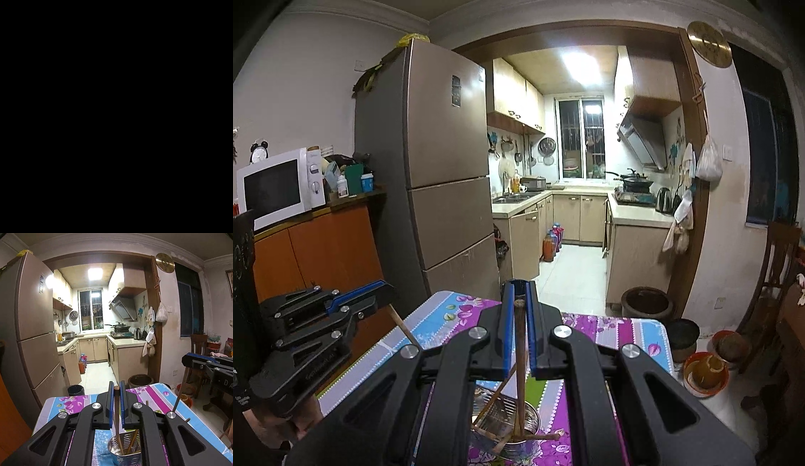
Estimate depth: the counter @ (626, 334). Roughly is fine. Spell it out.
Five hundred three millimetres.
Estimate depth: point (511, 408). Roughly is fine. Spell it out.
Two hundred fifty-nine millimetres.
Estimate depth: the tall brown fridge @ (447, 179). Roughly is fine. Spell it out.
Nine hundred forty millimetres.
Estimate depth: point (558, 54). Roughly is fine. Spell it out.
One thousand six hundred nineteen millimetres.
